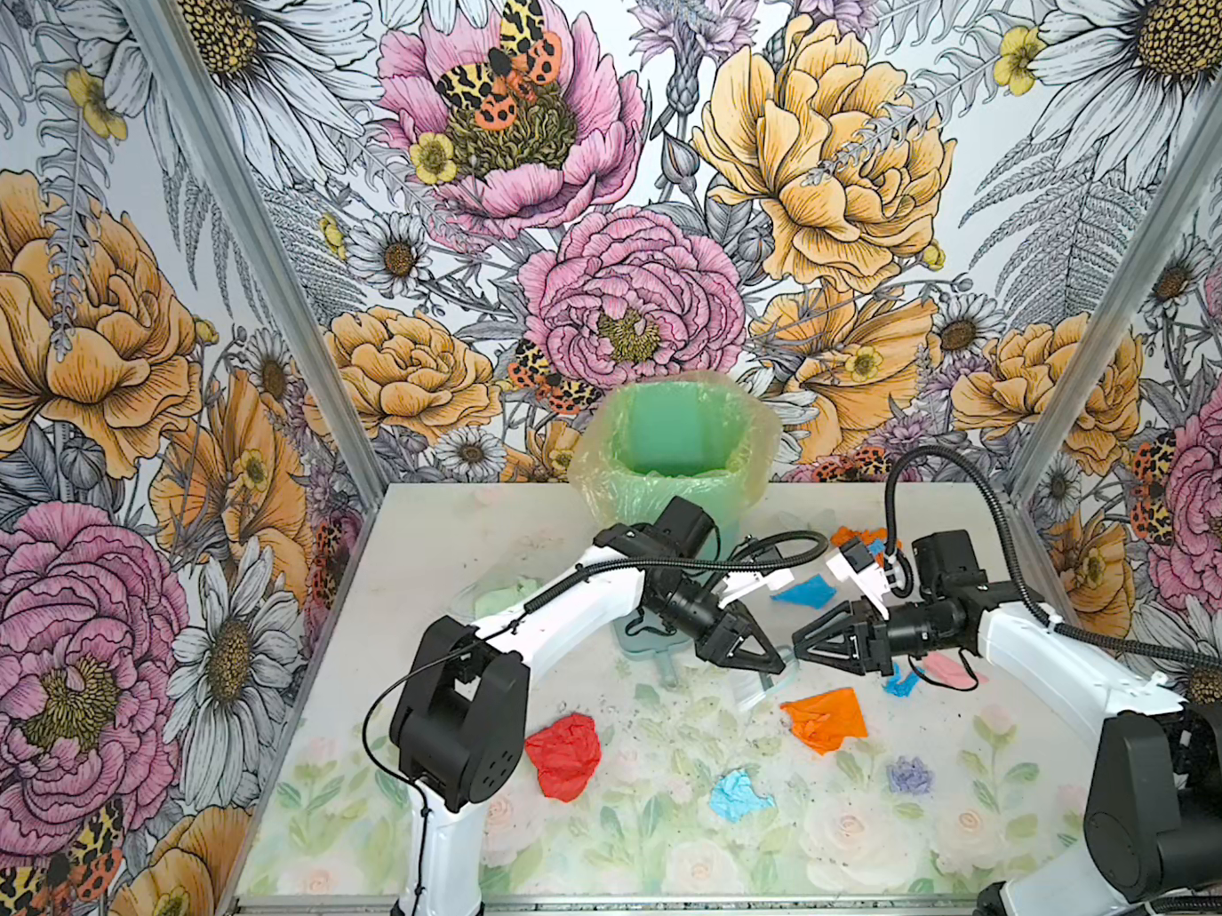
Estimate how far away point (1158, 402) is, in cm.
94.0
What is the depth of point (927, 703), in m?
0.975
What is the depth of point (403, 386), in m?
1.092
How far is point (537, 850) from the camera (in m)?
0.835
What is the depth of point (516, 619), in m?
0.558
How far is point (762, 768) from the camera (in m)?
0.904
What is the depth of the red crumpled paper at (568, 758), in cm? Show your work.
True size ~ 8.7 cm
Opposite edges: (537, 771), (600, 745)
Apparent size = sqrt((600 - 537)**2 + (771 - 745)**2) = 68 px
Focal length ~ 680 px
Distance = focal length * true size / apparent size = 680 * 8.7 / 68 = 87.0 cm
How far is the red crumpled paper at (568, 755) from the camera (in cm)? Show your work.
True size ~ 9.5 cm
Opposite edges: (553, 721), (582, 789)
Apparent size = sqrt((582 - 553)**2 + (789 - 721)**2) = 74 px
Distance = focal length * true size / apparent size = 680 * 9.5 / 74 = 87.3 cm
